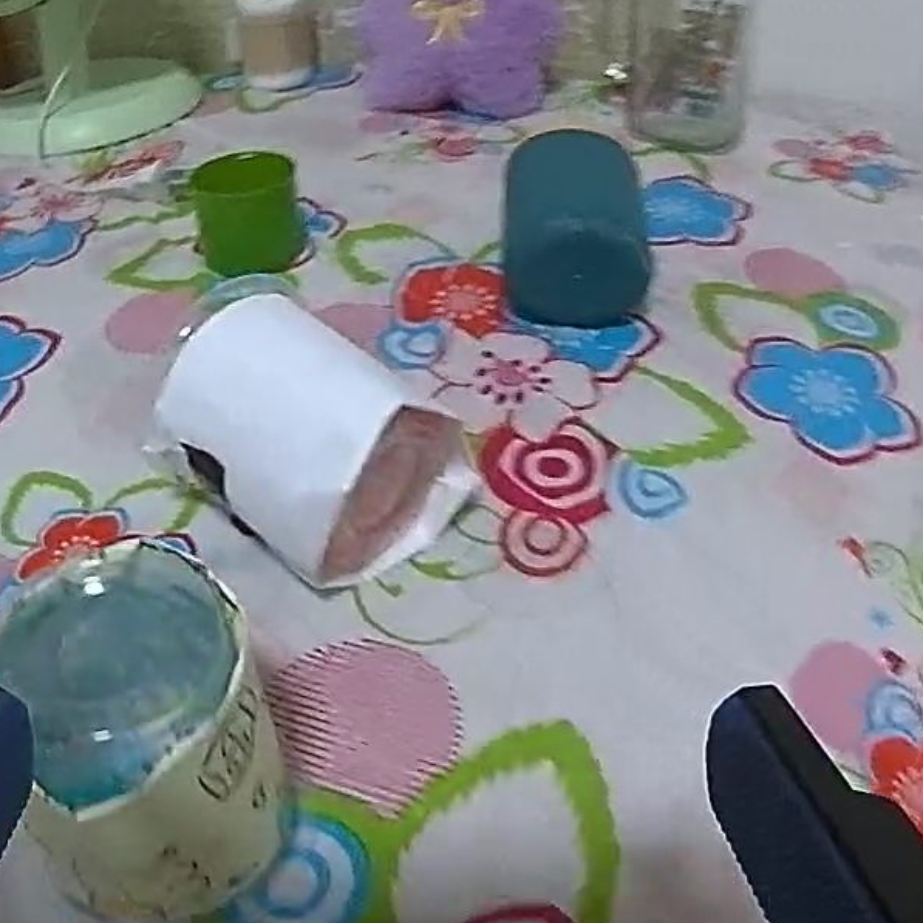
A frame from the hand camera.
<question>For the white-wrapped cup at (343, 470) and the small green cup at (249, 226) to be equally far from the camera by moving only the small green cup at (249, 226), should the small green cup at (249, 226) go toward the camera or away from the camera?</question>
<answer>Toward the camera.</answer>
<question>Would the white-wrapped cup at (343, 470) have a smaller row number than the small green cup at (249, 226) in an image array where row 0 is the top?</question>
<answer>No.</answer>
